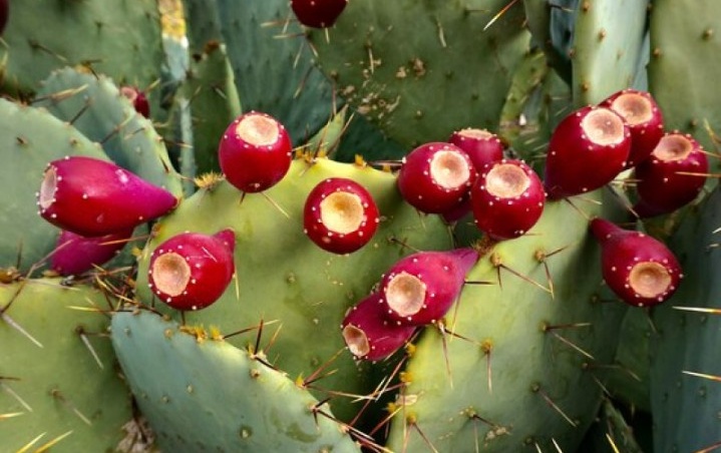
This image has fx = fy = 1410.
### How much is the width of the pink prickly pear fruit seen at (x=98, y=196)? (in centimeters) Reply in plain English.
The pink prickly pear fruit seen at (x=98, y=196) measures 3.4cm across.

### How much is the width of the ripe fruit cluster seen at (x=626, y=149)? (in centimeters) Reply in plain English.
The ripe fruit cluster seen at (x=626, y=149) measures 7.6cm across.

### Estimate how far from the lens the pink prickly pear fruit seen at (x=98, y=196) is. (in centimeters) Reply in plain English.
The pink prickly pear fruit seen at (x=98, y=196) sits 63.1cm from the camera.

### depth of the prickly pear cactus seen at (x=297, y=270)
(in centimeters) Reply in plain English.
From the viewpoint of this photo, the prickly pear cactus seen at (x=297, y=270) is 70.1cm away.

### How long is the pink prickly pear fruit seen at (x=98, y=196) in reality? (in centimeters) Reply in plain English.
The estimated length of the pink prickly pear fruit seen at (x=98, y=196) is 6.1cm.

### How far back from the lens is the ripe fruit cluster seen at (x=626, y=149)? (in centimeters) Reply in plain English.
The ripe fruit cluster seen at (x=626, y=149) is at a depth of 64.7cm.

